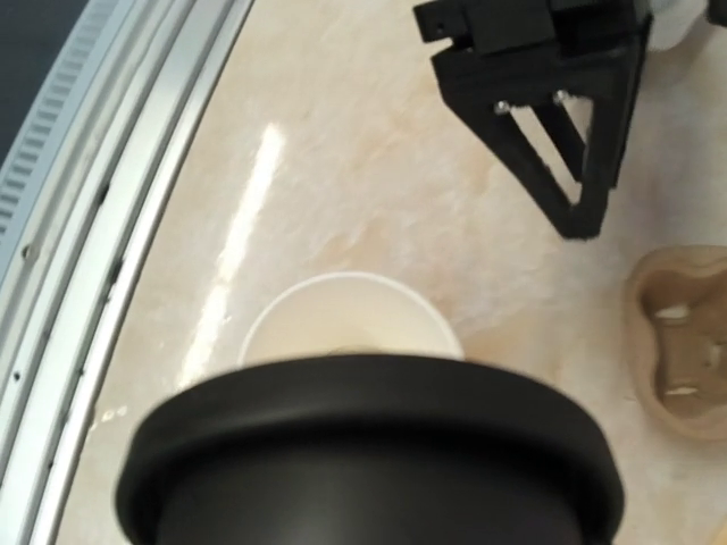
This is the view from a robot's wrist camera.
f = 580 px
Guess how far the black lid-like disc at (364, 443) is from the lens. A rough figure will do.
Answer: It's 0.07 metres away.
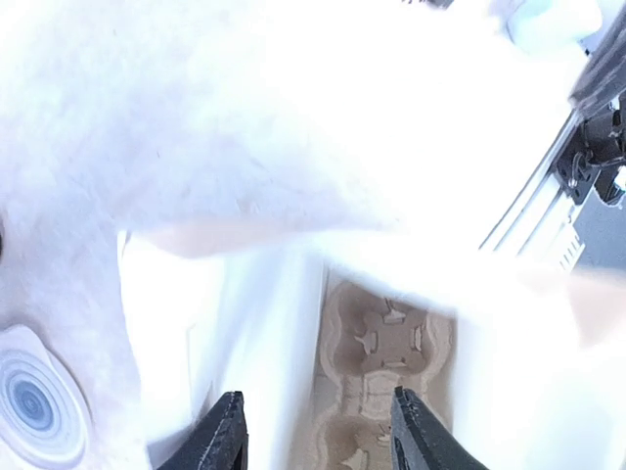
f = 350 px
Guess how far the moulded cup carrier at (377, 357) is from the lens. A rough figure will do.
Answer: It's 0.32 metres away.
